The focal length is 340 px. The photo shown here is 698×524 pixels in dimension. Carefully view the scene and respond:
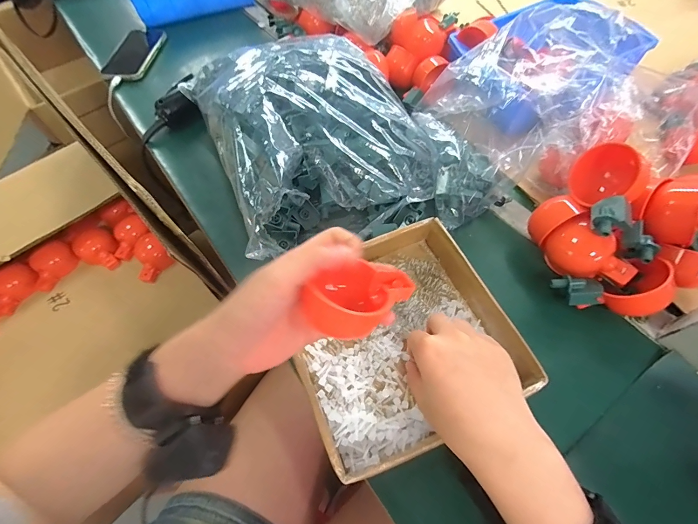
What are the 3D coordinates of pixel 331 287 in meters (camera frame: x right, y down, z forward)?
(-0.013, 0.019, 0.252)

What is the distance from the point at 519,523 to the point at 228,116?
446 millimetres

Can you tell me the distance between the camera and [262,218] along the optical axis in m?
0.352

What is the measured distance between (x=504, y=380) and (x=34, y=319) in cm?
66.9

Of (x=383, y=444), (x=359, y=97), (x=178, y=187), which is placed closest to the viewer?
(x=383, y=444)

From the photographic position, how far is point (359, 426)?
0.288 metres

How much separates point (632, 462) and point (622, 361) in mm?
87

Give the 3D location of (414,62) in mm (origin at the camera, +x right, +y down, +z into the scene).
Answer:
(102, -311, 526)

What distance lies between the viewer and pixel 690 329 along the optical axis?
0.304m

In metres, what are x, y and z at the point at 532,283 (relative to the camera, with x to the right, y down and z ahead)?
(0.207, 0.024, 0.379)

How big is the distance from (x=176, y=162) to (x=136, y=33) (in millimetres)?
365

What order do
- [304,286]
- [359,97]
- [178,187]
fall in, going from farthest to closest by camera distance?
[178,187]
[359,97]
[304,286]

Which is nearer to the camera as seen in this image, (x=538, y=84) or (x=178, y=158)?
(x=538, y=84)

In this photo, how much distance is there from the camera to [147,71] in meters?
0.594

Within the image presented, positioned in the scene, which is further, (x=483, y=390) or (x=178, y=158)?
(x=178, y=158)

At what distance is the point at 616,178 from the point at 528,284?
0.135 metres

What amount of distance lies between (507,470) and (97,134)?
0.979 meters

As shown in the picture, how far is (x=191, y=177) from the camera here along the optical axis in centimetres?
47.0

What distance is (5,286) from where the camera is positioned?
0.521m

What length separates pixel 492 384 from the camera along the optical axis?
22.8 cm

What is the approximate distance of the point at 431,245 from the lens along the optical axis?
38.7cm

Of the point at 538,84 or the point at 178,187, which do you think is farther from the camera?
the point at 178,187

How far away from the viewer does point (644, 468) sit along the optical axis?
0.943ft
